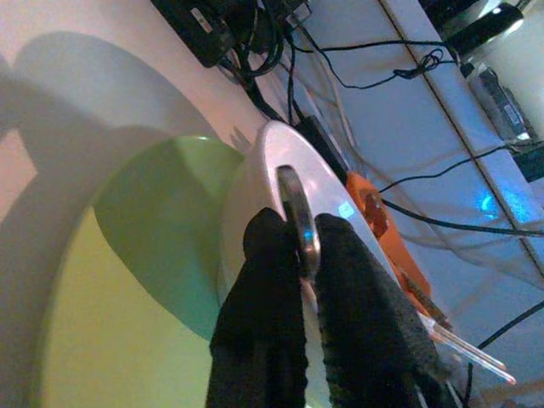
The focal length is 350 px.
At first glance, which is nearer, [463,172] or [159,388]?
[159,388]

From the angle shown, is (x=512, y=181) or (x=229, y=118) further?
(x=512, y=181)

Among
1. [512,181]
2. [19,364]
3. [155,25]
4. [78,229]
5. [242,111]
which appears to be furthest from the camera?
[512,181]

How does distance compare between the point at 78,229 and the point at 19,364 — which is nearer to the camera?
the point at 19,364

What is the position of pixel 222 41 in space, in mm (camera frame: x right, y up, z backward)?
(-50, 161, -330)

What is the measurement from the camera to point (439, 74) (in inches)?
18.91

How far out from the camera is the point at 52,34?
17.3 cm

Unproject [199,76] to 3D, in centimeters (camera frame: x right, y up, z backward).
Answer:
(-6.8, 11.7, -30.9)

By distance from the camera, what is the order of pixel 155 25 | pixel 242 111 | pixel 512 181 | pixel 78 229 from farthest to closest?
pixel 512 181, pixel 242 111, pixel 155 25, pixel 78 229

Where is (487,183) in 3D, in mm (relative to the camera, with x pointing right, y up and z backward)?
(304, 33, -481)

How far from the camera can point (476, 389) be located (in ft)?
1.731

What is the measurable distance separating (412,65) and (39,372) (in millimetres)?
541

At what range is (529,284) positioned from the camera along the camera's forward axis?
19.00 inches

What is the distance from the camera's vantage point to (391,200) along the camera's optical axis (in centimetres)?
52.5

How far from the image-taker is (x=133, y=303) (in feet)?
0.408

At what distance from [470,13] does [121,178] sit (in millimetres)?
595

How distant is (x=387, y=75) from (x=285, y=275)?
1.675 feet

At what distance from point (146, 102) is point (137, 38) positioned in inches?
2.66

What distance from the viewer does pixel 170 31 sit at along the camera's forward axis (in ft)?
0.996

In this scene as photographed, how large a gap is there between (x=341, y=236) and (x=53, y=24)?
0.192 metres

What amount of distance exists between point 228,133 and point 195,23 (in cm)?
11.0

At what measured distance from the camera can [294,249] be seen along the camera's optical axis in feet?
0.273

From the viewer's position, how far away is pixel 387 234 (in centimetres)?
44.9
